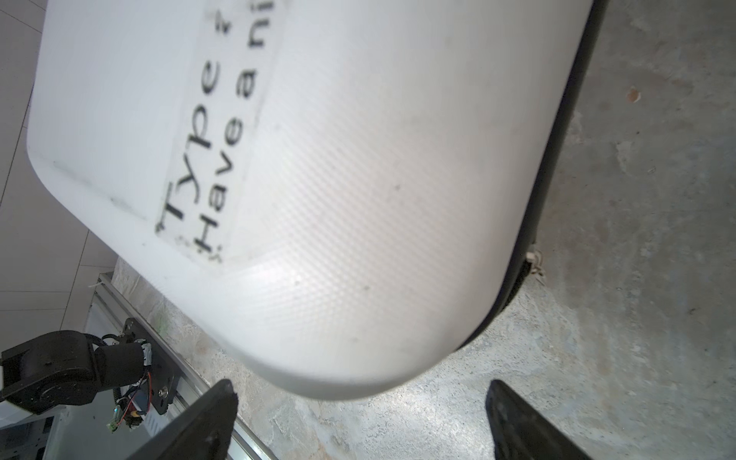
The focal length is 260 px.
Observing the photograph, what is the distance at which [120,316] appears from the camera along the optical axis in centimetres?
54.2

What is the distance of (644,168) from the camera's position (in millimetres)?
178

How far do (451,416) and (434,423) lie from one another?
0.053 ft

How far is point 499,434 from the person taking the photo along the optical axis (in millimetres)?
82

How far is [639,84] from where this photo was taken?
0.607 ft

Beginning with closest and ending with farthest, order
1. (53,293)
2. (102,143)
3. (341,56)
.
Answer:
1. (341,56)
2. (102,143)
3. (53,293)

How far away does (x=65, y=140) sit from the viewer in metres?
0.121

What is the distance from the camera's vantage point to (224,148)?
0.069 meters

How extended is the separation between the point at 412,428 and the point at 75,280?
2.592 ft

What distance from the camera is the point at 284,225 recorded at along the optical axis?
61mm

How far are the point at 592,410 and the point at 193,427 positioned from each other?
239 millimetres

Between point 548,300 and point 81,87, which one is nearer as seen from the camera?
point 81,87

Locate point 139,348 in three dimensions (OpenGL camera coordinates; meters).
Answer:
(-0.365, -0.159, -0.439)

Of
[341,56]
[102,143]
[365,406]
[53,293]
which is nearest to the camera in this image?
[341,56]

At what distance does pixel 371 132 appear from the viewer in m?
0.056

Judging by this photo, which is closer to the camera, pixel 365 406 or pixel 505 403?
pixel 505 403

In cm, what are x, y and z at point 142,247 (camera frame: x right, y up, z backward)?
(-7.7, 0.1, -9.5)

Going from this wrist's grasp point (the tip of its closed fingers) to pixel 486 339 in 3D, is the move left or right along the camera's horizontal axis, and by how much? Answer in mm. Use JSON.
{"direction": "right", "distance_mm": 110}

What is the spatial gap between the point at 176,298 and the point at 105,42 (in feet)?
0.341

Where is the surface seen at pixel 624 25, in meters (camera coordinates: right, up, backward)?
(0.202, 0.156, -0.194)

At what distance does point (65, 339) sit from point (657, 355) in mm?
646

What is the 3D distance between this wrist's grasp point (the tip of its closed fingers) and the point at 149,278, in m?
0.087

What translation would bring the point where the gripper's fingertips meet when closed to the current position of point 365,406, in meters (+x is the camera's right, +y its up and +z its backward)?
(0.013, -0.095, -0.161)

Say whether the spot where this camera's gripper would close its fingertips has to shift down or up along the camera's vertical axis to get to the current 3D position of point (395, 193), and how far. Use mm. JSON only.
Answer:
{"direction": "up", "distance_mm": 62}

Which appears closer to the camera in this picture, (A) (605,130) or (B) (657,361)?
(B) (657,361)

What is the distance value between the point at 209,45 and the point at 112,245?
0.092 metres

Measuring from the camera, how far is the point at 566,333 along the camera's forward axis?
0.187m
